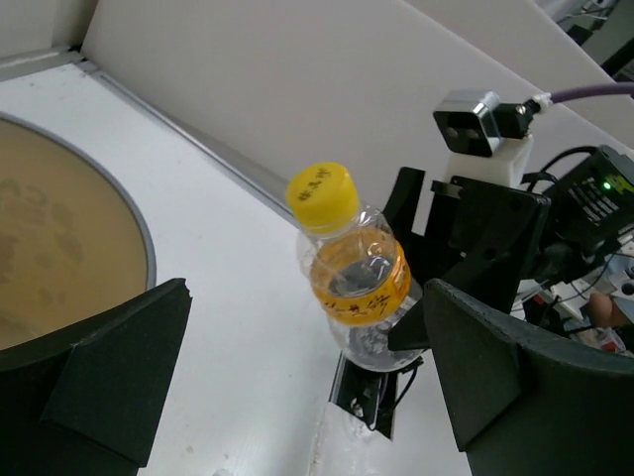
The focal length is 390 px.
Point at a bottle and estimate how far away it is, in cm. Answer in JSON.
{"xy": [351, 255], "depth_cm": 19.7}
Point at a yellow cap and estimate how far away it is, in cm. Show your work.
Location: (322, 198)
Opposite edges: (293, 212), (353, 182)
Size in the image = √((353 - 293)² + (212 - 182)²) = 67 px
True size ≈ 3.2 cm
Distance = focal length · true size / size in the image = 390 · 3.2 / 67 = 18.6 cm
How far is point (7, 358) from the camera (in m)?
0.076
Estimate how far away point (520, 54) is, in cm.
68.1
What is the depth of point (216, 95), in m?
0.788
